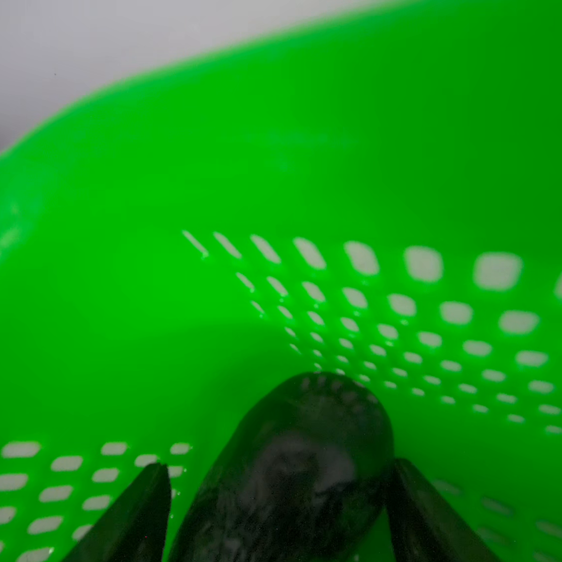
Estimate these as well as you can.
Query: Lateral offset direction of the green basket at [113, 206] relative to the TCP: left or right?
Result: Left.
Query: Across and up/down, how far is the dark eggplant at [318, 421] from where the TCP is pointing?
Result: 1.2 centimetres right, 2.3 centimetres up.
Query: Where is the green basket at [113, 206] vertically relative to where my hand is pointing, in the wrist camera image?
Result: 7.3 centimetres up.
